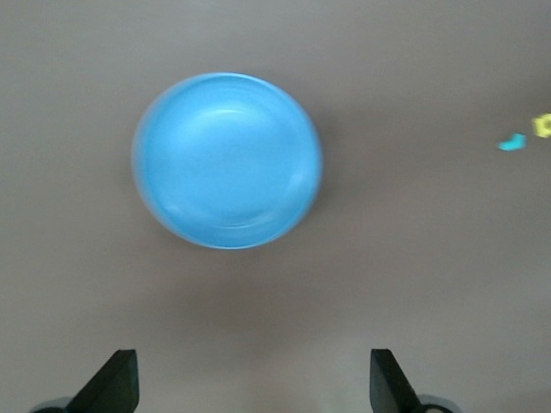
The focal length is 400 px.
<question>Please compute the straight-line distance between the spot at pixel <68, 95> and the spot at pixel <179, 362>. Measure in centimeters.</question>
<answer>They're about 36.7 cm apart.</answer>
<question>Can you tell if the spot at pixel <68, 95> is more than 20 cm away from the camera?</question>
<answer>yes</answer>
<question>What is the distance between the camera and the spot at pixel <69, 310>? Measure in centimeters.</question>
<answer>It's 50.4 cm away.</answer>
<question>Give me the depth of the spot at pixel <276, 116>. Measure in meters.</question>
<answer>Roughly 0.432 m.</answer>
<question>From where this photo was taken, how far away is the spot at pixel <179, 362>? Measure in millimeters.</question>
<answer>Close to 543 mm.</answer>
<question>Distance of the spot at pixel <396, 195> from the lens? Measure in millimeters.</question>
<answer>Roughly 481 mm from the viewpoint.</answer>
